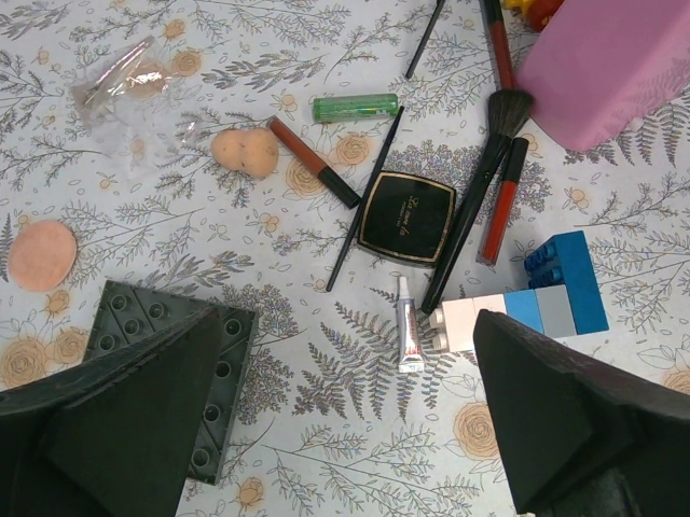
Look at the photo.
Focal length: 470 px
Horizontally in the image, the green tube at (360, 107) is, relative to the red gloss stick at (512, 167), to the left.
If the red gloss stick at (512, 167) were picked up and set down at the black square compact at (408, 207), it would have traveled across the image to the left.
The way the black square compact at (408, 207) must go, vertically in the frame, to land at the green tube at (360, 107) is up.
